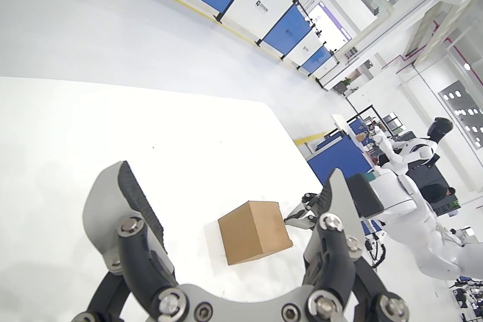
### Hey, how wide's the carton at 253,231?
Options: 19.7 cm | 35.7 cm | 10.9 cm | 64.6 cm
10.9 cm

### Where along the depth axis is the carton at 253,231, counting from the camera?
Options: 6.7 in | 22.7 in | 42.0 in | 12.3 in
12.3 in

